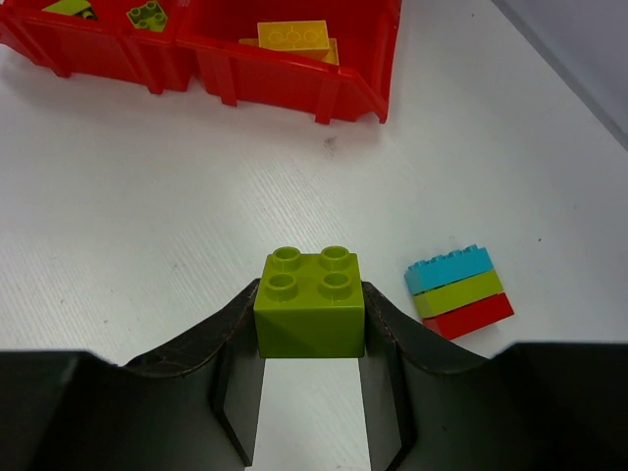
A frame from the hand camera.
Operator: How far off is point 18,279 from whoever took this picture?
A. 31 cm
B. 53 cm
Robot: A
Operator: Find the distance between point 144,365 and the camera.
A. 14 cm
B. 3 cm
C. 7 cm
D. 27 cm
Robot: C
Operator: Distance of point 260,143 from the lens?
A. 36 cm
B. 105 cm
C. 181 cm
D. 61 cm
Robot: A
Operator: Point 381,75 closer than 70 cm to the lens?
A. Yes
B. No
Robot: A
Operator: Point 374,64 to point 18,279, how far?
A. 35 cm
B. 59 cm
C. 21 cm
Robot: A
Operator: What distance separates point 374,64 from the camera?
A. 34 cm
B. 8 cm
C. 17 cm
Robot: A
